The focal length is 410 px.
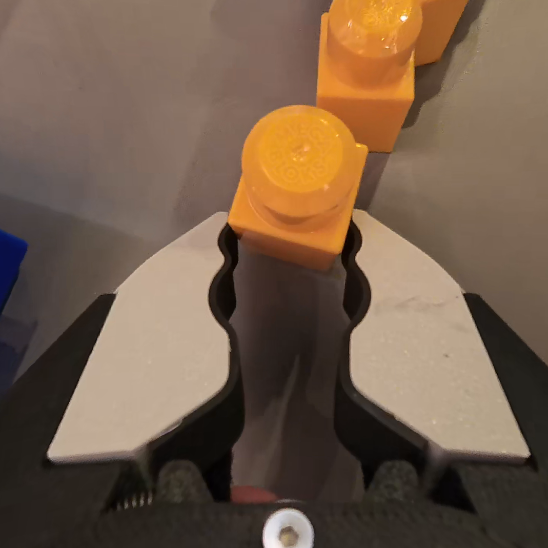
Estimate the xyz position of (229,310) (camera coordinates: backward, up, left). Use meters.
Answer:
(-0.109, -0.009, 0.011)

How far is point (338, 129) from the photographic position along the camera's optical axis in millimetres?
89

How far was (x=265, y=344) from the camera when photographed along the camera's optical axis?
0.15 meters

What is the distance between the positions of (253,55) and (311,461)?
163mm

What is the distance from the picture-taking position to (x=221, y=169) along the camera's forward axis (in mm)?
167

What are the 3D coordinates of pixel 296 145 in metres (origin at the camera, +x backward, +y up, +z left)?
(-0.089, 0.029, -0.005)

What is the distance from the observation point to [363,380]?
0.241 feet

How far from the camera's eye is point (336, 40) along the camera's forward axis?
0.11 metres

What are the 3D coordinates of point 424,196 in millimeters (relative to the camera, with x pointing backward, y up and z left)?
(-159, 32, -60)

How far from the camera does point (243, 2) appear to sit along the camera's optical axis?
0.582 ft

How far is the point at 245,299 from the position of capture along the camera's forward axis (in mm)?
158

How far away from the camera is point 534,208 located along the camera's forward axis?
0.15 m

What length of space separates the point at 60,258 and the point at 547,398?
6.46 inches

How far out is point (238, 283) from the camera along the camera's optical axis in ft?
0.52
